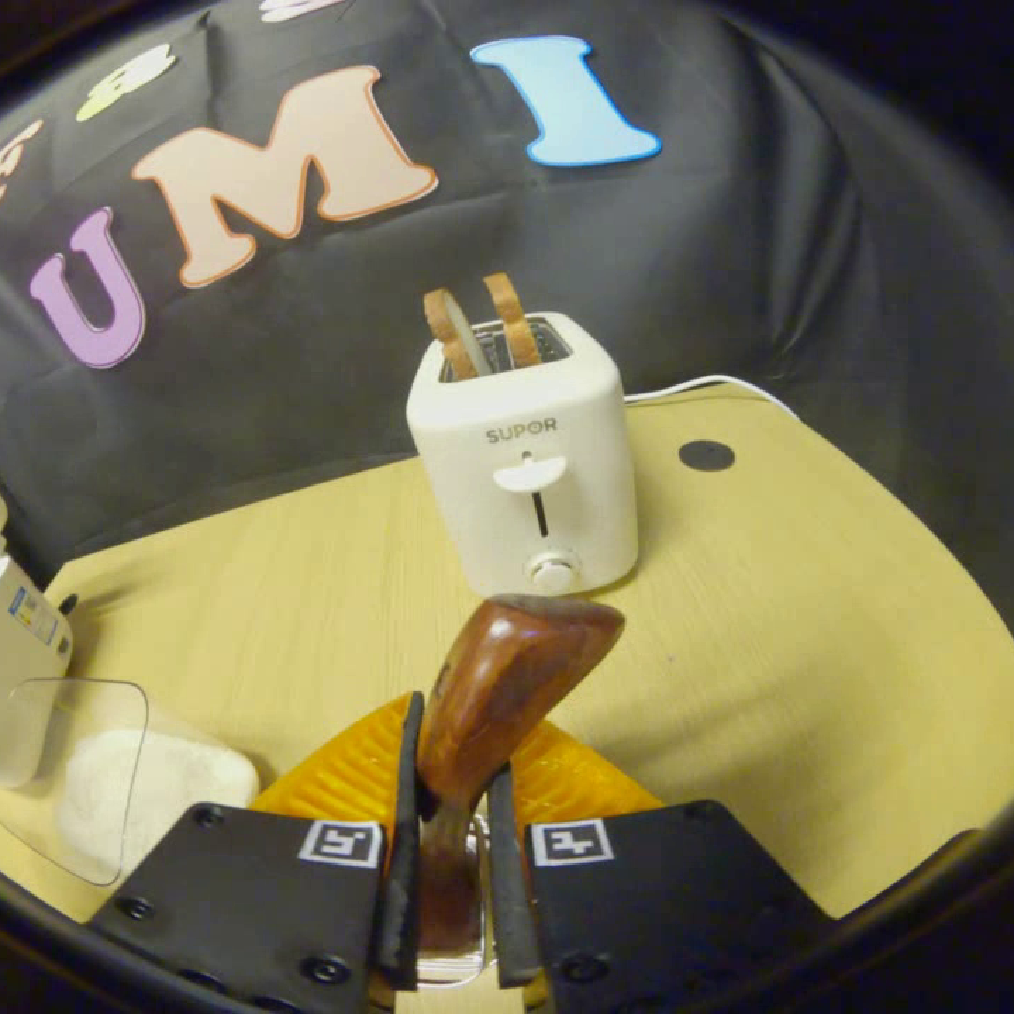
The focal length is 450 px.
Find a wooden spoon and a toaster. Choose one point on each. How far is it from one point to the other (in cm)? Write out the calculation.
Wooden spoon: pixel (493, 704), depth ≈ 8.0 cm
Toaster: pixel (528, 465), depth ≈ 23.8 cm
Difference across the image ≈ 7.9 cm
Depth difference = 23.8 - 8.0 = 15.8 cm
Distance = sqrt(difference across the image^2 + depth difference^2) = sqrt(7.9^2 + 15.8^2) = 17.7 cm
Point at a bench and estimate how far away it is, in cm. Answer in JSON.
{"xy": [824, 606], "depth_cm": 22.3}
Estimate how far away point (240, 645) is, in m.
0.354
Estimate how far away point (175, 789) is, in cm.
21.7
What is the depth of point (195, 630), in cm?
38.9
